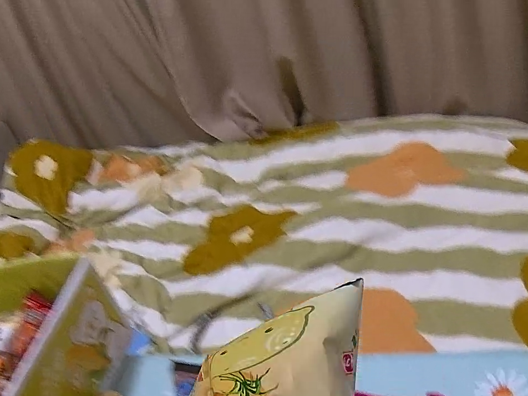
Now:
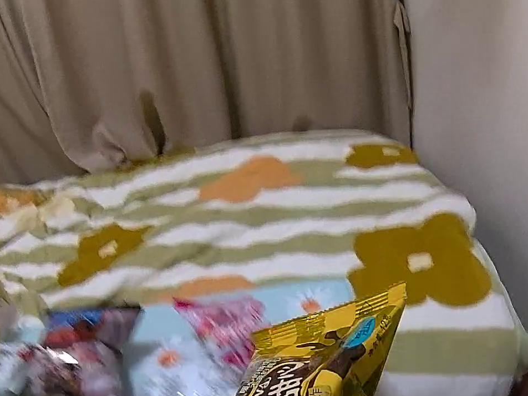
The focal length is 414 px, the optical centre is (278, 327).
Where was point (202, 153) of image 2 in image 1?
[347, 130]
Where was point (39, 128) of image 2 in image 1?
[162, 90]
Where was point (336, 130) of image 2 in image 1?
[490, 118]
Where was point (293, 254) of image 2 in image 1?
[455, 272]
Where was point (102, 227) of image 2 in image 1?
[235, 207]
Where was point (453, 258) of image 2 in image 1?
out of view
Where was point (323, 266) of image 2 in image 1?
[489, 293]
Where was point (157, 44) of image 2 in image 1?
[294, 7]
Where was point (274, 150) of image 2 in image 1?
[429, 136]
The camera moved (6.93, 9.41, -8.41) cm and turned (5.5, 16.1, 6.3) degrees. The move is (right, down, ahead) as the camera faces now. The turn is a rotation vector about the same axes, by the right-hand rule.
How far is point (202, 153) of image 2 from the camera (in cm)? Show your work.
Match in image 1: (347, 130)
Lens distortion: too large to triangulate
Depth by eye ≈ 120.7 cm
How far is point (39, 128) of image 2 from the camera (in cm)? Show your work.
Match in image 1: (162, 90)
Lens distortion: too large to triangulate
Depth by eye ≈ 122.4 cm
